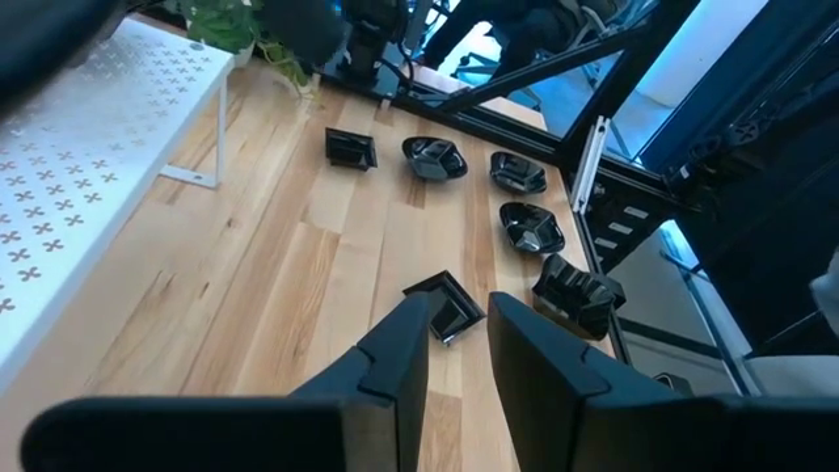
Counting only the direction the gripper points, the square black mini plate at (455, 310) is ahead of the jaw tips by eleven inches.
